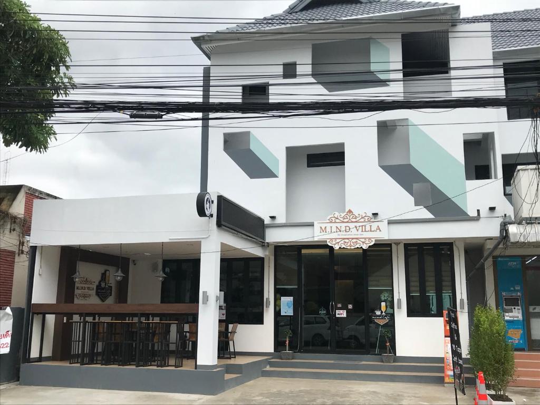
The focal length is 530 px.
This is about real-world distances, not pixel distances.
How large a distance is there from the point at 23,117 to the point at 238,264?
7.29 metres

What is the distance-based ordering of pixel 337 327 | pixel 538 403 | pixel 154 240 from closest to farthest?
pixel 538 403 → pixel 154 240 → pixel 337 327

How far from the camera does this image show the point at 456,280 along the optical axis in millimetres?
14195

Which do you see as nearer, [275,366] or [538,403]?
[538,403]

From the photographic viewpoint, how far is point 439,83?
15.1m

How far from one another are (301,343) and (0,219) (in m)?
9.32

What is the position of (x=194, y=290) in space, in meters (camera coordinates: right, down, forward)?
(-2.37, 2.79, 16.69)

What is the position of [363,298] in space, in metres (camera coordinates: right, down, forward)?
(2.63, 2.71, 14.84)

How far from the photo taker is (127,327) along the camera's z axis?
41.6 feet

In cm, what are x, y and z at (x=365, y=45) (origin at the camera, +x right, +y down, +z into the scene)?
(282, -467, 1567)

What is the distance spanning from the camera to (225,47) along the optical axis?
16.3m

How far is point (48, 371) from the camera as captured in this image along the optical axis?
12133 mm

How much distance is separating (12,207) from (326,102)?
10.6 meters

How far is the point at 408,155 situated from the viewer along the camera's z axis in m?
15.2

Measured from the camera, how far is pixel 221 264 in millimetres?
16188

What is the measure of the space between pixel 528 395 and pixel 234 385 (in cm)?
641

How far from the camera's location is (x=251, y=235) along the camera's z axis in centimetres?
1372

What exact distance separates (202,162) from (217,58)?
10.8 ft

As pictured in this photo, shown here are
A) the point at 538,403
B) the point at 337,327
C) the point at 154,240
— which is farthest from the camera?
the point at 337,327

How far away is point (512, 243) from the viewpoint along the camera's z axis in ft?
40.4

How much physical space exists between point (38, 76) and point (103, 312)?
5.48 metres

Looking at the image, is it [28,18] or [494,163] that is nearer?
[28,18]
